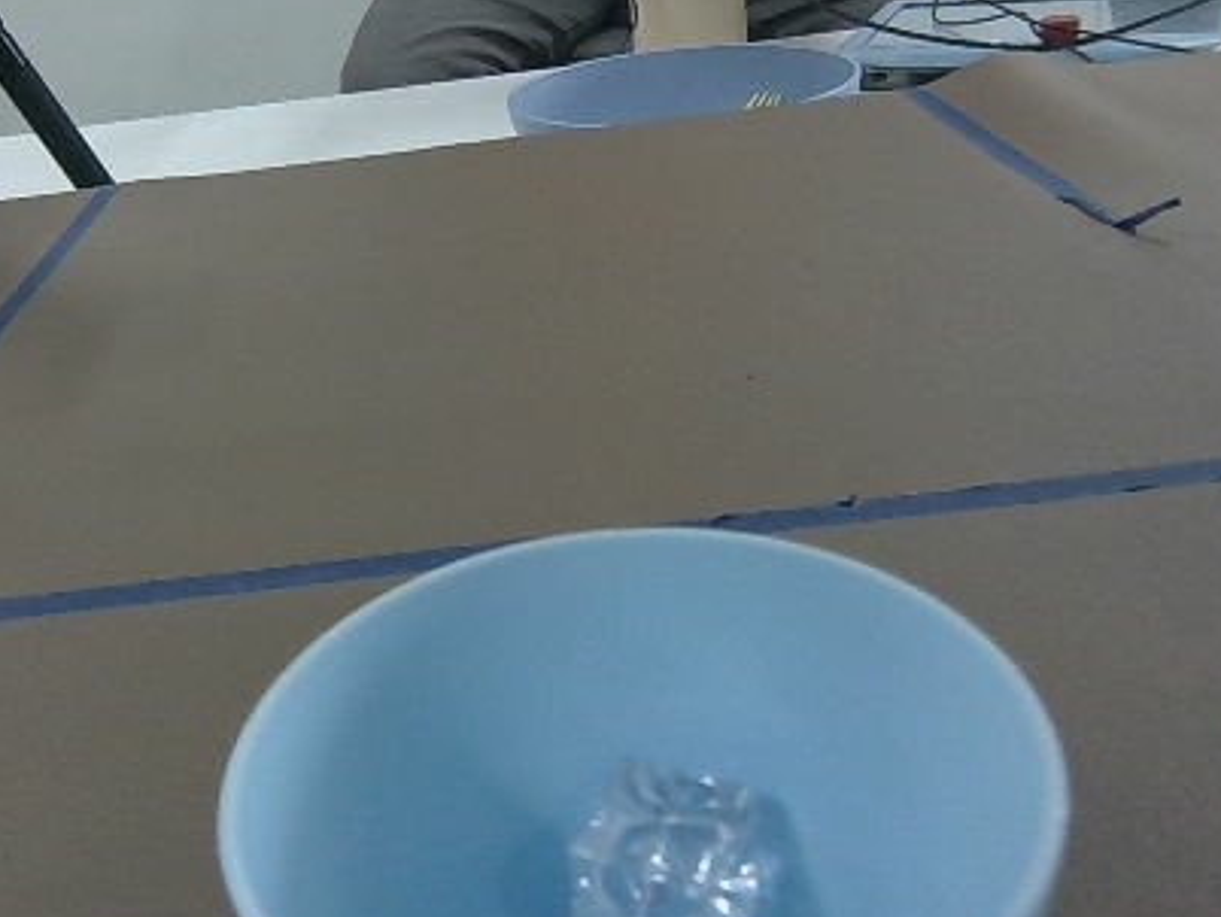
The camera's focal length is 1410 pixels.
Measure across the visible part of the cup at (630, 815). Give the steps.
Actual size ≈ 7.7 cm
Edge pixels: (220, 815), (1067, 815)
Apparent size = 1067 - 220 = 847 px
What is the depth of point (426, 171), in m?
0.659
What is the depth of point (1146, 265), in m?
0.450
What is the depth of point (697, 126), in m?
0.676
